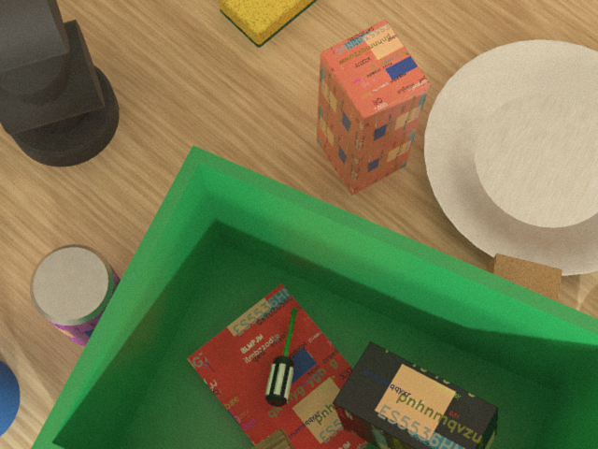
the screwdriver seen at [282, 369]–the book seen at [249, 369] distance - 4.6 cm
the book seen at [249, 369] depth (from camera) - 88.0 cm
the can seen at [73, 289] z-depth - 80.8 cm
the screwdriver seen at [282, 369] depth value - 84.9 cm
the box seen at [411, 407] camera range - 77.1 cm
the can seen at [73, 289] distance from point [175, 153] - 21.7 cm
point [13, 117] z distance from camera - 86.1 cm
